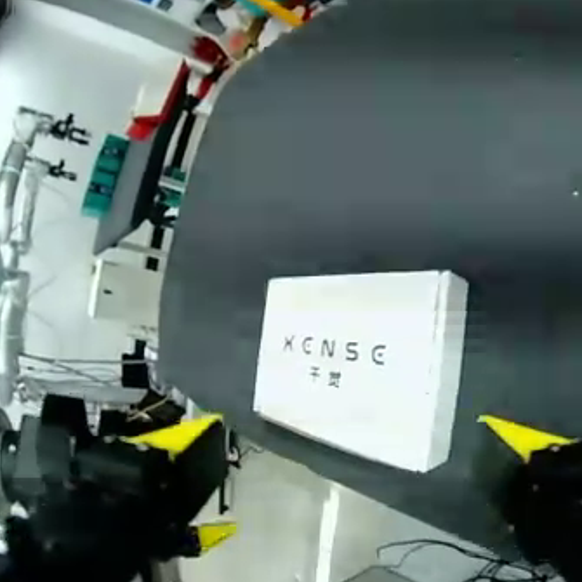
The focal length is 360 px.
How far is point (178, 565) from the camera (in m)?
2.132
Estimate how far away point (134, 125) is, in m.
1.211
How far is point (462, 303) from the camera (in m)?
0.268
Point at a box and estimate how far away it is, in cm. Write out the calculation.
Location: (365, 358)
Edge pixels: (349, 452), (370, 272)
Span in pixels = √((370 − 349)² + (452 − 272)²) = 181 px
True span ≈ 15.0 cm
Depth = focal length × true span ÷ span in pixels = 360 × 15.0 ÷ 181 = 29.8 cm
